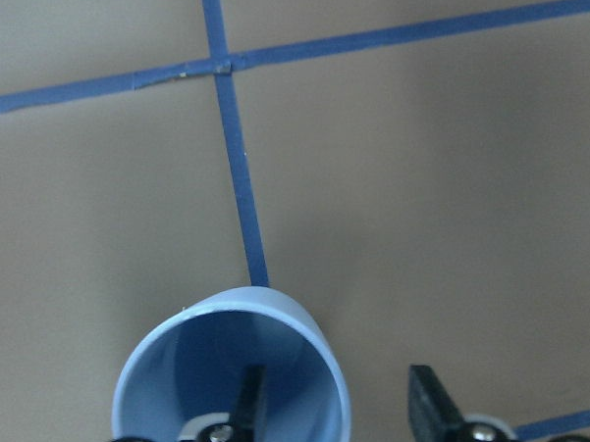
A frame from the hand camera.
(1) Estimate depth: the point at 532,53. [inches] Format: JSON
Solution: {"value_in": 10.3}
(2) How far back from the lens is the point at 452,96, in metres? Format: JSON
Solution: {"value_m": 0.259}
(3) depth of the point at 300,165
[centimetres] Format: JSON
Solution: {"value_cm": 25.5}
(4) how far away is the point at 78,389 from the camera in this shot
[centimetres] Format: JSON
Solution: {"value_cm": 24.8}
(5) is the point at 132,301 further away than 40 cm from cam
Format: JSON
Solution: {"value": false}
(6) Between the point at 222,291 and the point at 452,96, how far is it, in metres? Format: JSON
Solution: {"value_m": 0.170}
